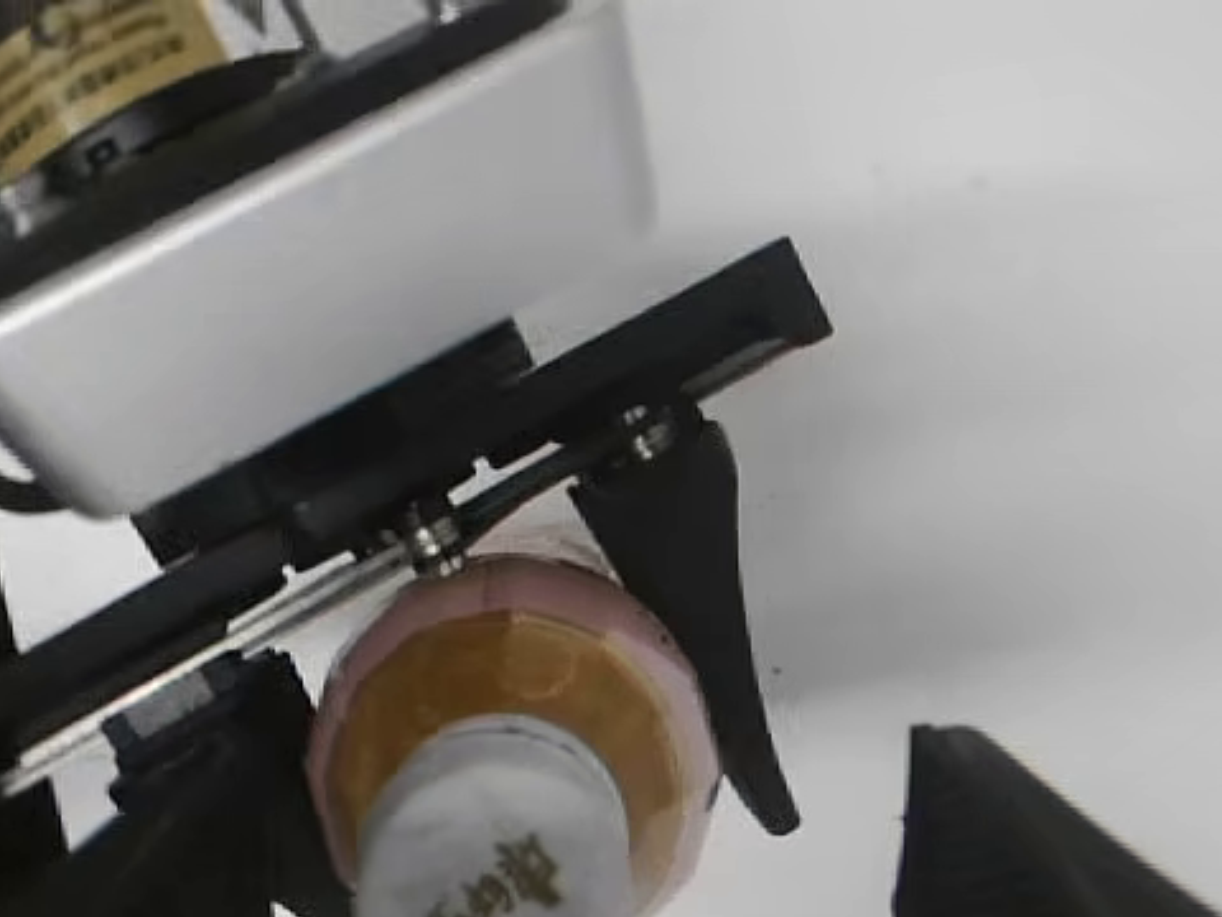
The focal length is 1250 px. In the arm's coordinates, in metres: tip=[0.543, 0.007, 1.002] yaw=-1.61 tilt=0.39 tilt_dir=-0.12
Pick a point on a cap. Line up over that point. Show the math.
Cap: at (492, 895)
Where the gripper would land: (587, 791)
Gap right in the picture: about -0.011 m
Gap up in the picture: about -0.010 m
Picture right, in the arm's axes = (cos(yaw), sin(yaw)) = (cos(-1.61), sin(-1.61)) = (-0.039, -0.999)
Picture up, in the arm's axes = (-sin(yaw), cos(yaw)) = (0.999, -0.039)
Move = gap right * picture right + gap up * picture up = -0.011 * (-0.039, -0.999) + (-0.010) * (0.999, -0.039) = (-0.010, 0.011) m
New position = tip + move = (0.543, 0.007) + (-0.010, 0.011) = (0.533, 0.018) m
Distance to move = sqrt((-0.010)^2 + 0.011^2) = 0.015 m
Already lined up (within 0.02 m)? 0.015 < 0.02, so yes
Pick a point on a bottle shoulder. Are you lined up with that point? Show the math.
Bottle shoulder: at (523, 676)
Where the gripper would land: (587, 791)
Gap right in the picture: about -0.007 m
Gap up in the picture: about 0.009 m
Picture right, in the arm's axes = (cos(yaw), sin(yaw)) = (cos(-1.61), sin(-1.61)) = (-0.039, -0.999)
Picture up, in the arm's axes = (-sin(yaw), cos(yaw)) = (0.999, -0.039)
Move = gap right * picture right + gap up * picture up = -0.007 * (-0.039, -0.999) + 0.009 * (0.999, -0.039) = (0.009, 0.007) m
New position = tip + move = (0.543, 0.007) + (0.009, 0.007) = (0.552, 0.014) m
Distance to move = sqrt(0.009^2 + 0.007^2) = 0.011 m
Lined up (within 0.02 m)? 0.011 < 0.02, so yes
